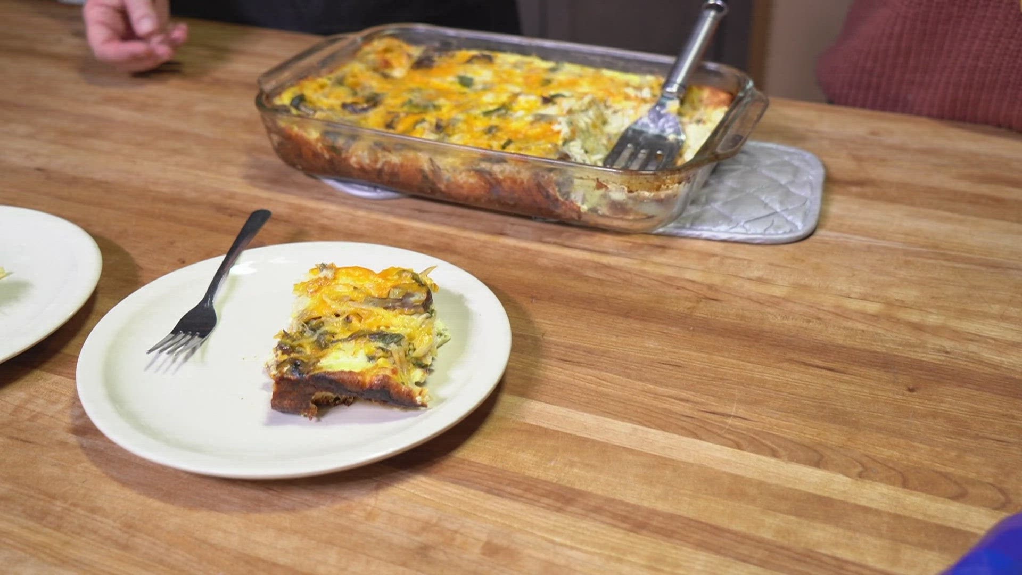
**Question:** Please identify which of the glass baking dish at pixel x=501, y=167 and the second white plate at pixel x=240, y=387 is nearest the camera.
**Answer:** The second white plate.

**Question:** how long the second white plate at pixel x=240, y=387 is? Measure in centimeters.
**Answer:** 25.1 cm.

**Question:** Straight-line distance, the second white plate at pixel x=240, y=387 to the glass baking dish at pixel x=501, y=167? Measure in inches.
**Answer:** 9.4 in.

